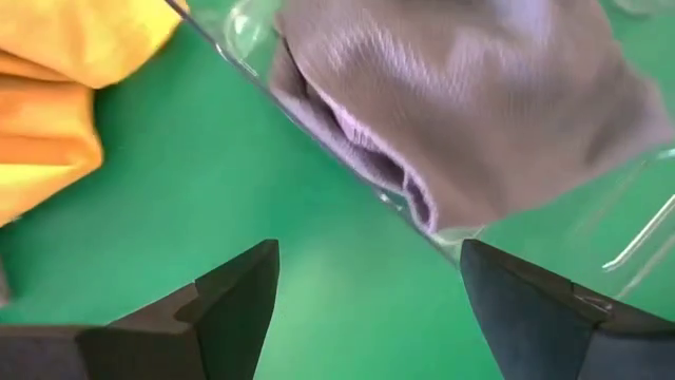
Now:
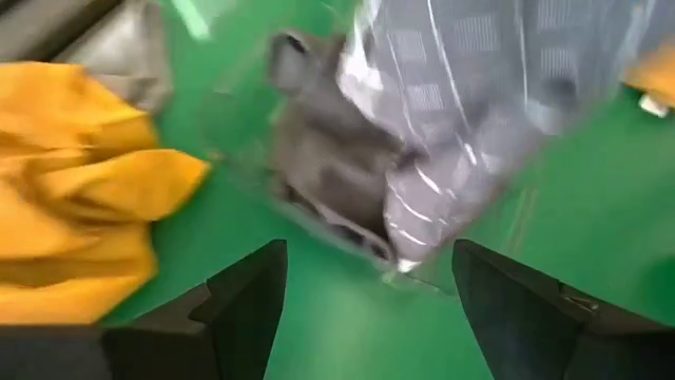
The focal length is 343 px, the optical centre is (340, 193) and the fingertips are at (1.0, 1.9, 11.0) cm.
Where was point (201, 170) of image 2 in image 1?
[174, 22]
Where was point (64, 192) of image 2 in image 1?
out of view
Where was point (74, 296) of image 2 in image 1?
out of view
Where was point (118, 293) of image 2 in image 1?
[49, 187]
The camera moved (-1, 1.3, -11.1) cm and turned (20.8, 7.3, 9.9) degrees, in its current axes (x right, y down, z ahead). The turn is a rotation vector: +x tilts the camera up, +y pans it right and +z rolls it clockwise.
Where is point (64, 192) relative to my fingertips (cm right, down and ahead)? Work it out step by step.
Same point in image 1: out of view, so can't triangulate
Depth ≈ 24.1 cm
Right of the camera ≈ -19.7 cm
Down from the camera ≈ 0.0 cm
From the fingertips = (right, down, depth) − fingertips = (-19.7, 0.0, 24.1) − (1.0, 1.9, 11.0) = (-20.7, -1.9, 13.1) cm
Between the fingers? no
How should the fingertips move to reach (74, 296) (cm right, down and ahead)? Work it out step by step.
Same point in image 1: out of view, so can't triangulate
Depth ≈ 24.8 cm
Right of the camera ≈ -19.5 cm
Down from the camera ≈ 7.5 cm
From the fingertips = (right, down, depth) − fingertips = (-19.5, 7.5, 24.8) − (1.0, 1.9, 11.0) = (-20.5, 5.6, 13.8) cm
Between the fingers? no
